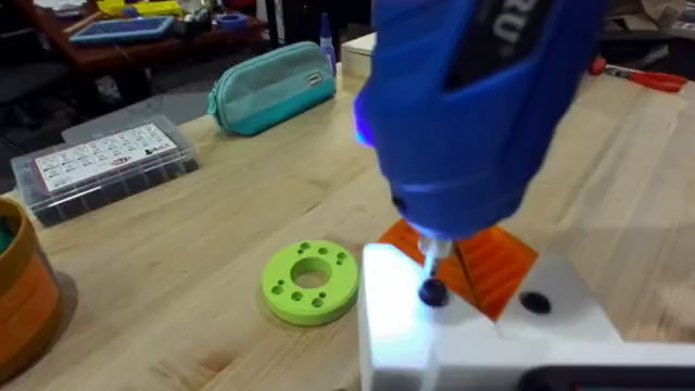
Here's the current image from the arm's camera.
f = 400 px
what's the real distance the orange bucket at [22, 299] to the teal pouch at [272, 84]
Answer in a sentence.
The distance separating the orange bucket at [22, 299] and the teal pouch at [272, 84] is roughly 43.9 centimeters.
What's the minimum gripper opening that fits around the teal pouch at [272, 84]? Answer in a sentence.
A gripper closing on the teal pouch at [272, 84] needs an opening of about 10.4 centimeters.
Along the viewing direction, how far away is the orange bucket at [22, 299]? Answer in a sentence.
The estimated depth of the orange bucket at [22, 299] from the camera is 29.1 centimeters.
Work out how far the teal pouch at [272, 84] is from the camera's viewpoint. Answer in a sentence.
The depth at the teal pouch at [272, 84] is 62.6 centimeters.
